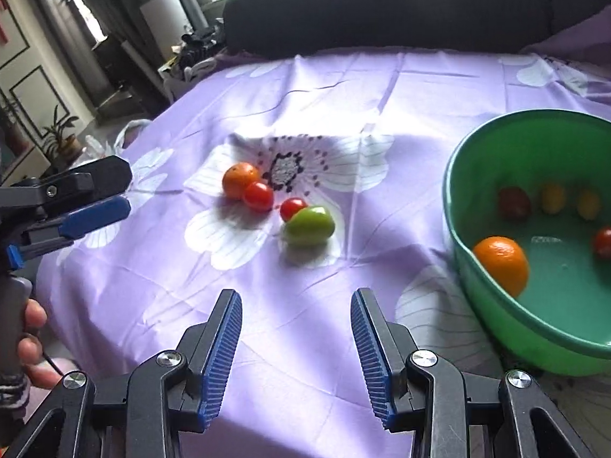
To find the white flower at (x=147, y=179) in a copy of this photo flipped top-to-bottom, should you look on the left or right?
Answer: left
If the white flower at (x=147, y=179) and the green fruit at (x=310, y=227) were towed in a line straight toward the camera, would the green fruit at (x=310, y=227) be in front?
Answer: yes
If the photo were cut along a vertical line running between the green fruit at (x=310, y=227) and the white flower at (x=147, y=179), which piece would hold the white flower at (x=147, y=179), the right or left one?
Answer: left
